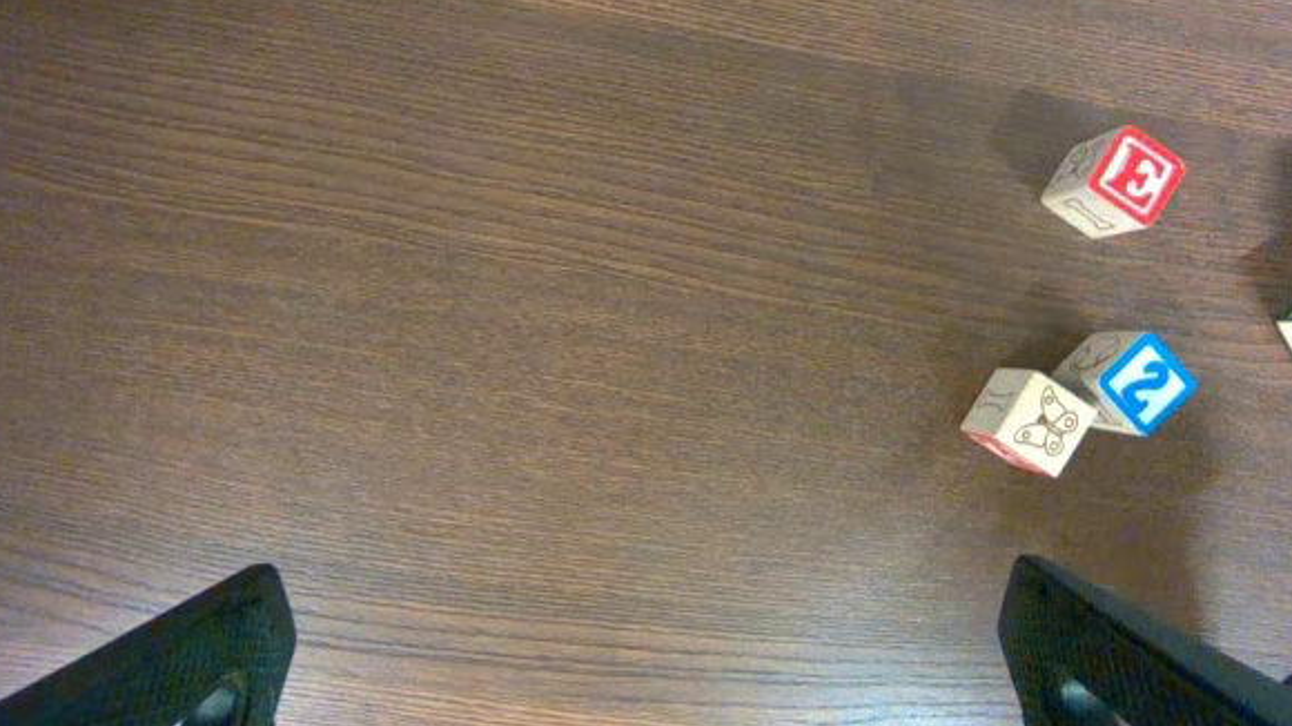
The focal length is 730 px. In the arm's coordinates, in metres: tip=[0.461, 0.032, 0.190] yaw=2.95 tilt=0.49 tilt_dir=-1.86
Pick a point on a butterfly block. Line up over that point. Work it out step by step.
Butterfly block: at (1030, 419)
Spot straight below the gripper: (625, 443)
Offset right in the picture ~ 0.152 m
Offset up in the picture ~ 0.012 m
Picture right, in the arm's axes = (cos(yaw), sin(yaw)) = (cos(2.95), sin(2.95)) = (-0.982, 0.190)
Picture up, in the arm's axes = (-sin(yaw), cos(yaw)) = (-0.190, -0.982)
Move = offset right * picture right + offset up * picture up = 0.152 * (-0.982, 0.190) + 0.012 * (-0.190, -0.982) = (-0.152, 0.017) m
New position = tip + move = (0.461, 0.032) + (-0.152, 0.017) = (0.309, 0.049) m
Length of the move = sqrt((-0.152)**2 + 0.017**2) = 0.153 m
Lined up before the move (within 0.02 m)? 0.153 >= 0.02, so no
